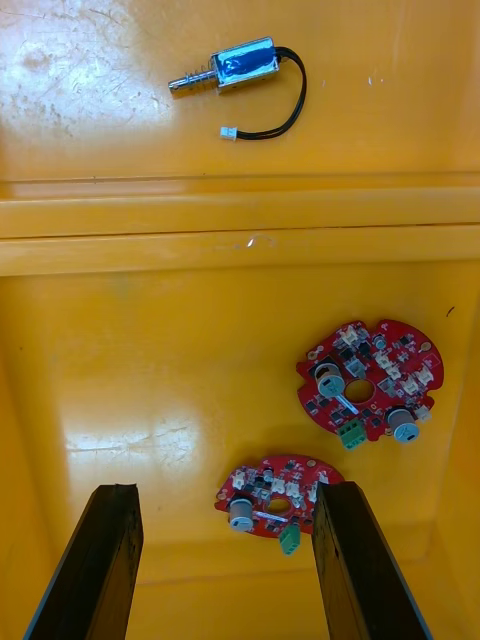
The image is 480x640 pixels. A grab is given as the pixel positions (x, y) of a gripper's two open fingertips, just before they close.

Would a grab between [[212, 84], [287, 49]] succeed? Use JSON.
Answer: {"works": false, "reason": "too_narrow"}

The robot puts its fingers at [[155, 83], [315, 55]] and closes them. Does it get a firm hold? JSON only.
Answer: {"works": true}

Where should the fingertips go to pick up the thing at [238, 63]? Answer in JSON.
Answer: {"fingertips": [[229, 24], [242, 112]]}

